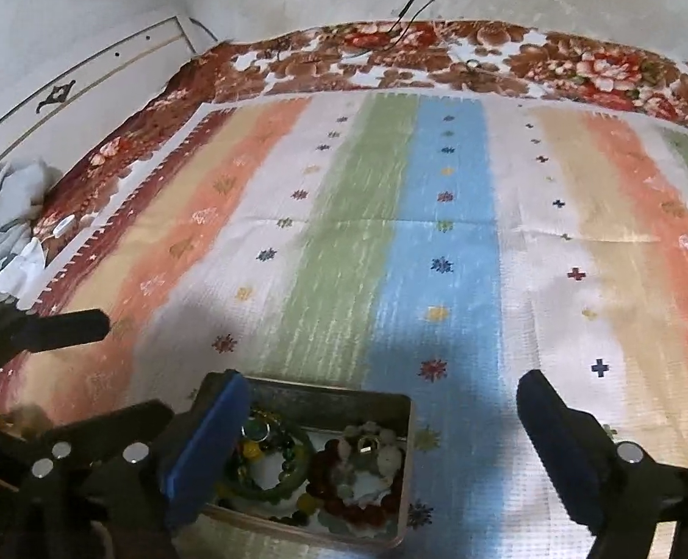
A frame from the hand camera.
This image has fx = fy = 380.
Locate the shallow metal tin and estimate the distance from the camera (cm). column 323, row 389, 22.9 cm
floral blanket visible? Yes or no? yes
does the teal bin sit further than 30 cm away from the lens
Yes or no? I don't see the teal bin anywhere in the frame.
Where in the image can you see the striped cloth? column 446, row 247
